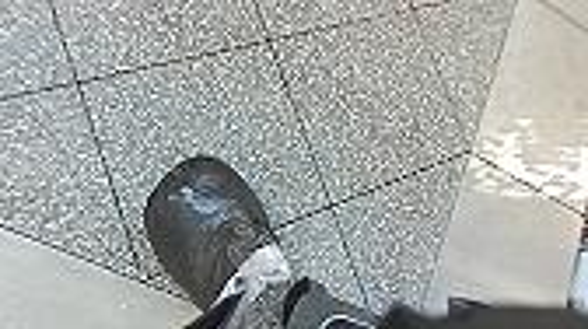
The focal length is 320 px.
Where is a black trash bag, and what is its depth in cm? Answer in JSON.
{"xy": [208, 225], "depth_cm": 70.9}
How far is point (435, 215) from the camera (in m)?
1.04
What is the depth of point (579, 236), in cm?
119.0
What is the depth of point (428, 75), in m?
1.12
